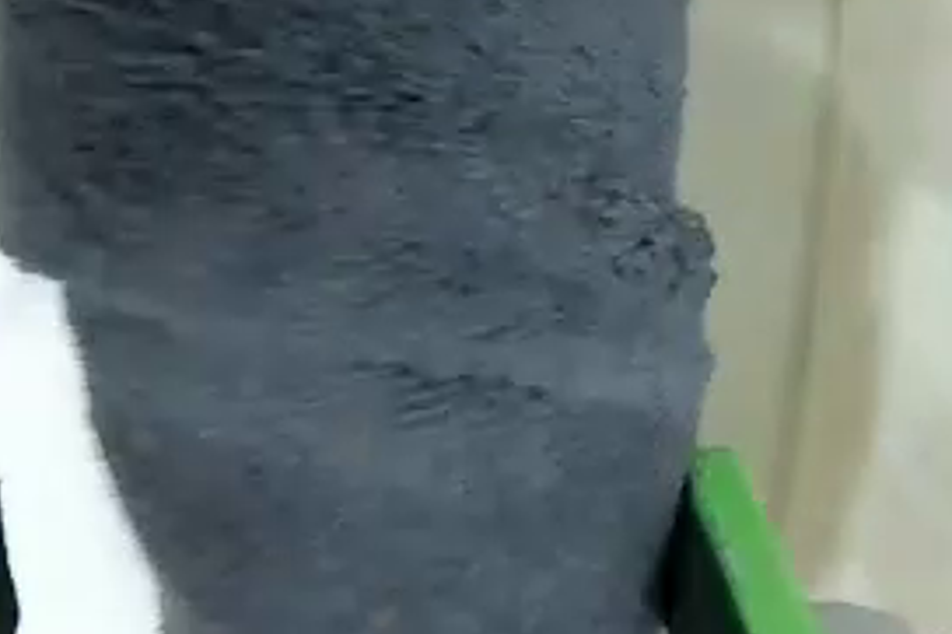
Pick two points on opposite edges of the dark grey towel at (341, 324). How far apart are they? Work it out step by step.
Real span: about 5.8 cm
Endpoints: (75, 324), (701, 324)
Span in pixels = 701 - 75 = 626 px
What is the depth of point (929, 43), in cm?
20.2
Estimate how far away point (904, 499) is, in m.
0.220
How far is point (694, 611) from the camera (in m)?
0.121
